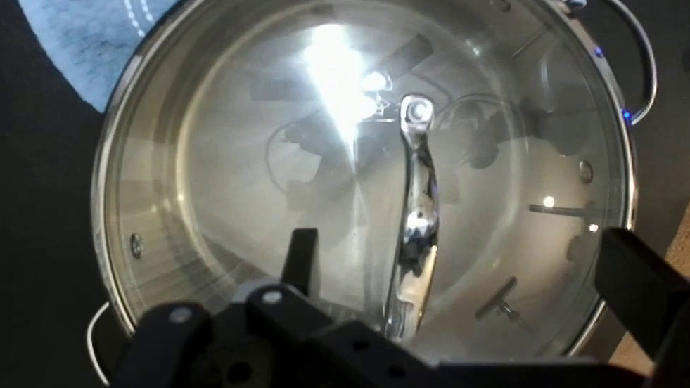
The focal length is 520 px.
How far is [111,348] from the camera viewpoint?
35.4cm

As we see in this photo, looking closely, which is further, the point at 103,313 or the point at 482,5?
the point at 103,313

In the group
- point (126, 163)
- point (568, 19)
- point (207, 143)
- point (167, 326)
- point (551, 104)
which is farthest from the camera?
point (207, 143)

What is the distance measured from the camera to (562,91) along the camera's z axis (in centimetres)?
26.4

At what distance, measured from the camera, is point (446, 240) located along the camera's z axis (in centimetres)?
35.9

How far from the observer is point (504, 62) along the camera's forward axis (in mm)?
302

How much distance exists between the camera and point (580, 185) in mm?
280

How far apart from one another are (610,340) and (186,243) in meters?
0.323

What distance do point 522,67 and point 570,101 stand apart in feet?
0.127

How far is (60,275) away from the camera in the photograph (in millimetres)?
338

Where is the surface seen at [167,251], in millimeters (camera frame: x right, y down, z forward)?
(-104, 34, 305)

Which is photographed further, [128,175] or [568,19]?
[128,175]

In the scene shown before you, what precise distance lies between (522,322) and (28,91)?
0.320 meters

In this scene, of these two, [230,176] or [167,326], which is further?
[230,176]

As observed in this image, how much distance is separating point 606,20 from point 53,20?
0.340 metres

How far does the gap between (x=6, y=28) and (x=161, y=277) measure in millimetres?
168

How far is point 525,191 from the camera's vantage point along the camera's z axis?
1.113 ft

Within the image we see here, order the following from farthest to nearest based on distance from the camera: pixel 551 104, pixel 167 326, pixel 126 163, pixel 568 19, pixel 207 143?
pixel 207 143 → pixel 551 104 → pixel 126 163 → pixel 568 19 → pixel 167 326

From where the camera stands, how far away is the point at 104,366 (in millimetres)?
355

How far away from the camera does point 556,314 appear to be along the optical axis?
27.9 cm

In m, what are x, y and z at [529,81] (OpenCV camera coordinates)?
(0.105, -0.064, 0.291)

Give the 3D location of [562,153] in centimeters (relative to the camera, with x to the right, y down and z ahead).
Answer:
(12.5, -2.3, 29.2)

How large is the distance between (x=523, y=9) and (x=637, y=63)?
0.527ft
